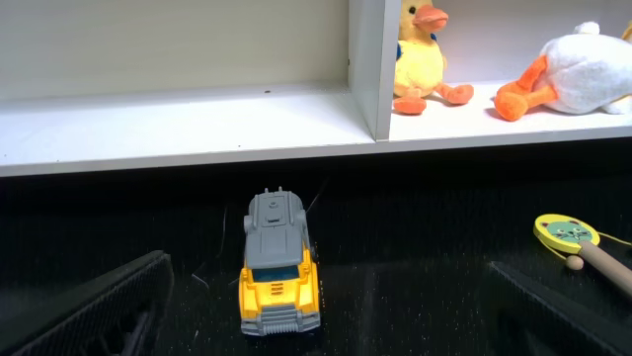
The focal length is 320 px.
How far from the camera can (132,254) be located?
31.7cm

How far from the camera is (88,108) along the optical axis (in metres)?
0.414

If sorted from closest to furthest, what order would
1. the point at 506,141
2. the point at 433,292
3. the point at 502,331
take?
the point at 502,331 → the point at 433,292 → the point at 506,141

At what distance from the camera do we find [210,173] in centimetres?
43.7

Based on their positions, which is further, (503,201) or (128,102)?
(128,102)

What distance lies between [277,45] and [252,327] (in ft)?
1.178

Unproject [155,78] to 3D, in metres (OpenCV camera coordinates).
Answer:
(-0.222, -0.144, 0.456)

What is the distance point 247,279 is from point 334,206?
0.545 feet

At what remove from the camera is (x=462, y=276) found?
11.06 inches

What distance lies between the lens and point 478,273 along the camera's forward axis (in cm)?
28.2

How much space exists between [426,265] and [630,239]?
206mm

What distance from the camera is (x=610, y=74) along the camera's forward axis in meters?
0.286

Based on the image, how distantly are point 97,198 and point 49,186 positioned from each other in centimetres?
8.8

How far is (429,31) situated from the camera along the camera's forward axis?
0.346 m

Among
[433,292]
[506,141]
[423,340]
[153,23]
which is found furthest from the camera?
[153,23]

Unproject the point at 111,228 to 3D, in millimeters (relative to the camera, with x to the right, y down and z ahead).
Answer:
(-220, 55, 351)

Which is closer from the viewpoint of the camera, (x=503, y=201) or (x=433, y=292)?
(x=433, y=292)

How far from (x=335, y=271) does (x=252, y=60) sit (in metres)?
0.315

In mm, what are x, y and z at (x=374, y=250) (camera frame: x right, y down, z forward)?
(63, 70, 311)

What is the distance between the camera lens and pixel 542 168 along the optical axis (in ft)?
1.373

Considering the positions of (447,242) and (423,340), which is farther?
(447,242)

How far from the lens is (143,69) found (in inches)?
17.63

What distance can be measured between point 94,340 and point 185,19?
1.437 feet
